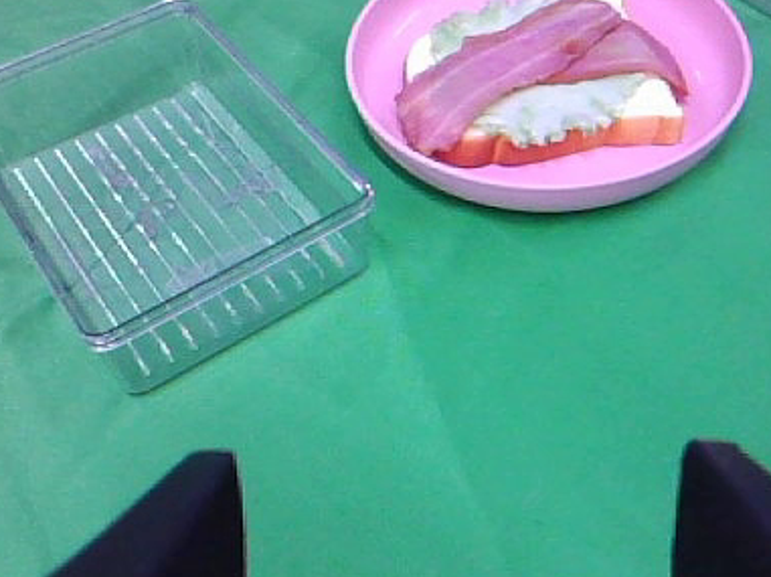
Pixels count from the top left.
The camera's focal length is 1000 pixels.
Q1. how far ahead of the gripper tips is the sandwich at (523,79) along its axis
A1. approx. 40.5 cm

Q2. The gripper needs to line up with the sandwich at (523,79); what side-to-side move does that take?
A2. right by 4.1 cm

